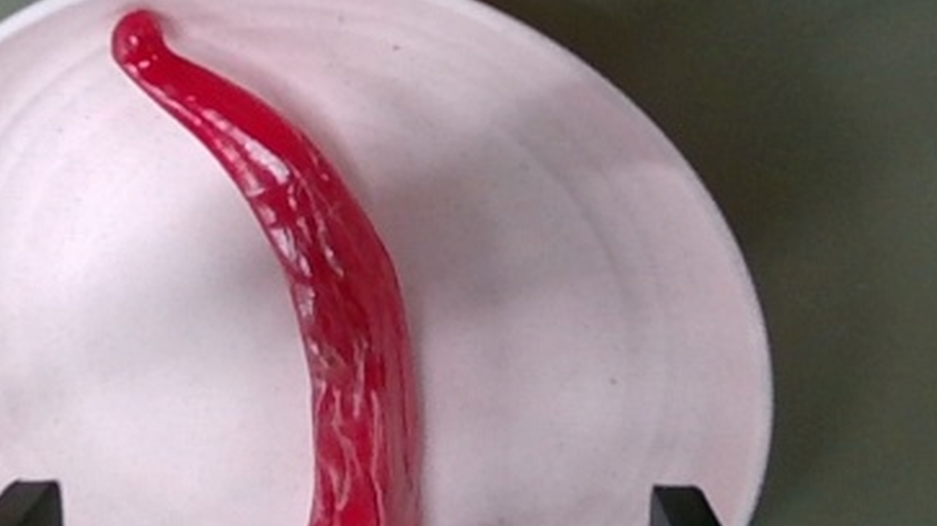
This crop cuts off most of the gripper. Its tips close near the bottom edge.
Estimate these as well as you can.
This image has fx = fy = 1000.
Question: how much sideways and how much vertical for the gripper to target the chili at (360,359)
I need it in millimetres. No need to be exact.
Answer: 3 left, 11 up

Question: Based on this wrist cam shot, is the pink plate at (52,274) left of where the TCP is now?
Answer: yep

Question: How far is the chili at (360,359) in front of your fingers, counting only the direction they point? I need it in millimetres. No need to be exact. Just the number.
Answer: 45

